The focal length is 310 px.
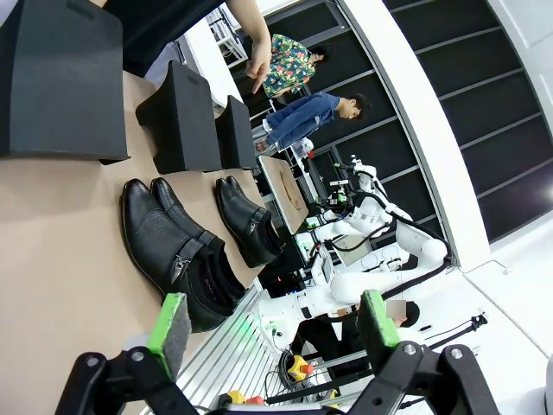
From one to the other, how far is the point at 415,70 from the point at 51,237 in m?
5.090

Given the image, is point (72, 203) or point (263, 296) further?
point (263, 296)

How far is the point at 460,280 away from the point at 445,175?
1617 millimetres

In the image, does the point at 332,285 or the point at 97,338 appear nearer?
the point at 97,338

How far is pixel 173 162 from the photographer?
0.605 metres

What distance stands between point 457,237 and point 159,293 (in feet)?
16.112

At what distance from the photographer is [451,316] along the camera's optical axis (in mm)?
3429

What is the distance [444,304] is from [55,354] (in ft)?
14.700

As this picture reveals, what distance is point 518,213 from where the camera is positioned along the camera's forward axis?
413.9 centimetres

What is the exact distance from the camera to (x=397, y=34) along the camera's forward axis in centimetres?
414.4

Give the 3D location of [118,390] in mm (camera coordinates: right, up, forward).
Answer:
(-56, -63, 88)

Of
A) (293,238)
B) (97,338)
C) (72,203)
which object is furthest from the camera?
(293,238)

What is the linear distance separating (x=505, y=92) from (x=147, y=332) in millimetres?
5679

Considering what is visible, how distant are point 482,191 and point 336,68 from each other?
3.090m

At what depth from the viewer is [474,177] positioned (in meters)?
4.244

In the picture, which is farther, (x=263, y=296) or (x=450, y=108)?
(x=450, y=108)

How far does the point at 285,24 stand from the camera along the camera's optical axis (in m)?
4.688

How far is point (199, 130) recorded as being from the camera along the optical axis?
0.682 meters

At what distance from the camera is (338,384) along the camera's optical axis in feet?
2.473

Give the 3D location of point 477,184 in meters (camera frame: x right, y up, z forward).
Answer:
(3.187, 0.440, 4.248)

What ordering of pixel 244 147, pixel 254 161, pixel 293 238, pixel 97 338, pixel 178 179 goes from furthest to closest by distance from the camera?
pixel 293 238, pixel 254 161, pixel 244 147, pixel 178 179, pixel 97 338

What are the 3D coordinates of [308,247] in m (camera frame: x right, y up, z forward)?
(0.247, -0.266, 2.343)

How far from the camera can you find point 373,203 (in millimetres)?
1234
